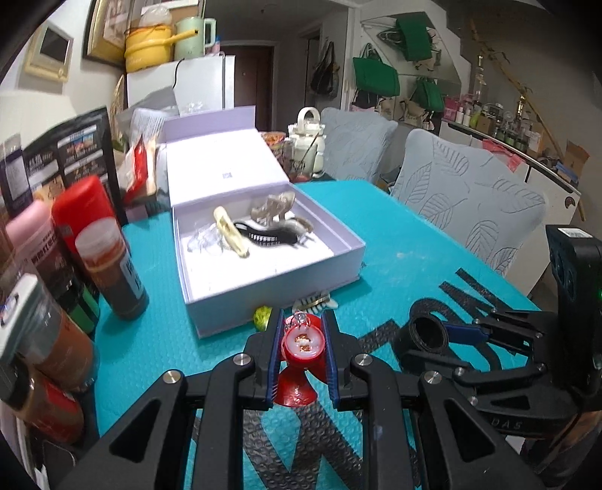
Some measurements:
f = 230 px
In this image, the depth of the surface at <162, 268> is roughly 0.304 meters.
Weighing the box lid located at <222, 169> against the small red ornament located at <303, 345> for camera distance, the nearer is the small red ornament.
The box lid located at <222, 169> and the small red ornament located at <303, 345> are 0.395 meters apart.
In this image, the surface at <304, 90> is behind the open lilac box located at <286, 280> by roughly 2.316 meters.
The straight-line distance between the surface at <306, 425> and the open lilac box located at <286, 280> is 0.148 meters.
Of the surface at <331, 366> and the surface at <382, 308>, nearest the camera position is the surface at <331, 366>.
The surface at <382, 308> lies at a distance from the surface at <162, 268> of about 0.316 meters.
